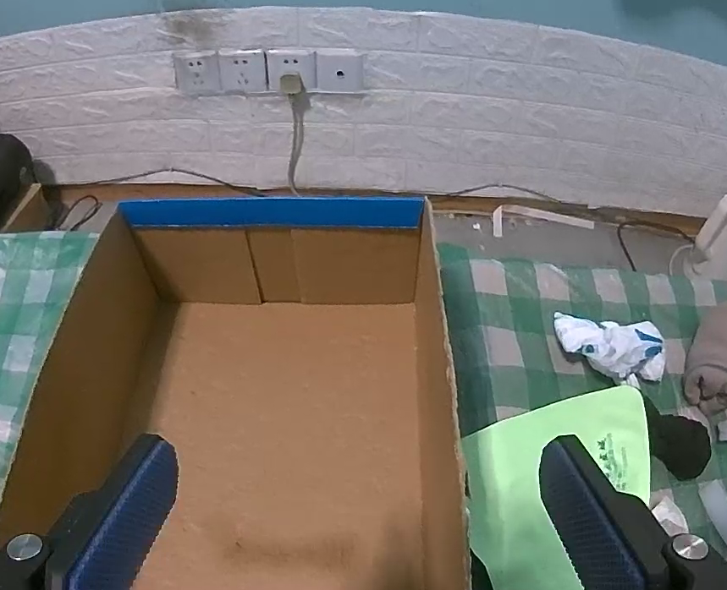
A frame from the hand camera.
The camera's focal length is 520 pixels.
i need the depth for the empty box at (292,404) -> 371 mm.
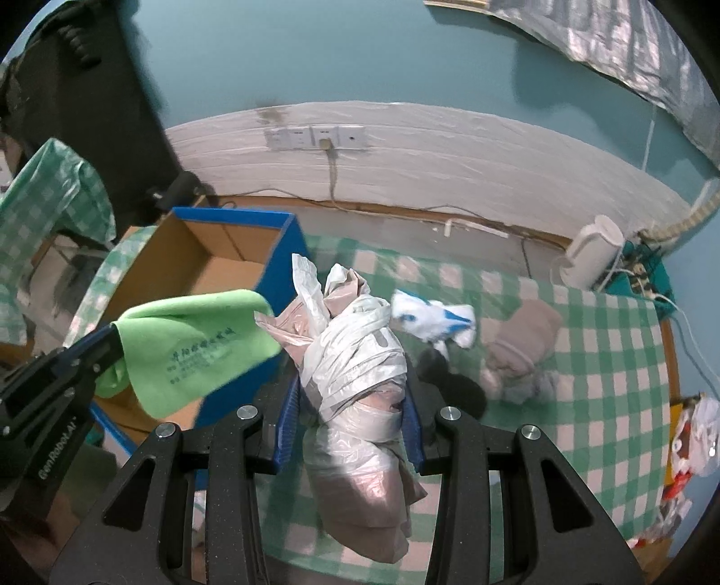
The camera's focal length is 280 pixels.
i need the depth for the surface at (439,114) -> 610 mm.
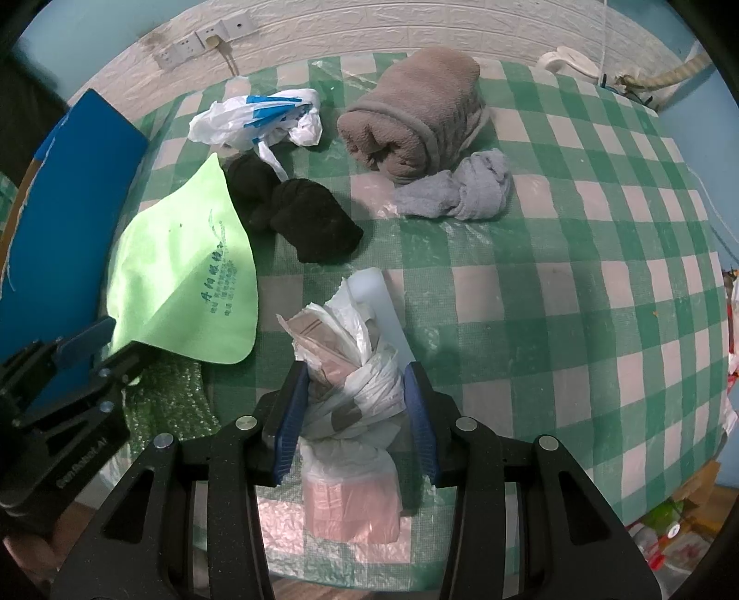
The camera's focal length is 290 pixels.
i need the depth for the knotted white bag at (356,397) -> 111 mm.
